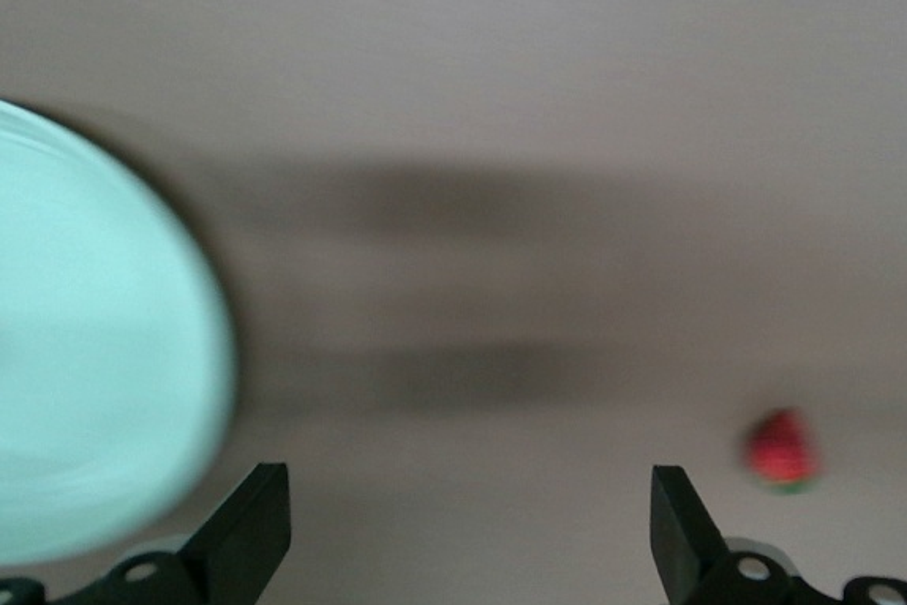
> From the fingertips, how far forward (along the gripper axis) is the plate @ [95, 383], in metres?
0.099 m from the fingertips.
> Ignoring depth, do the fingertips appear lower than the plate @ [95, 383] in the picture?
Yep.
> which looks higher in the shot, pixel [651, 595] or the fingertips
The fingertips are higher in the shot.
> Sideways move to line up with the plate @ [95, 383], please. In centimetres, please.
From here, 17.0 cm to the left.
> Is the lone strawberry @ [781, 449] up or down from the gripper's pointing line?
It's down.
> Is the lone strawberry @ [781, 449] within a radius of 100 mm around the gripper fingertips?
nope
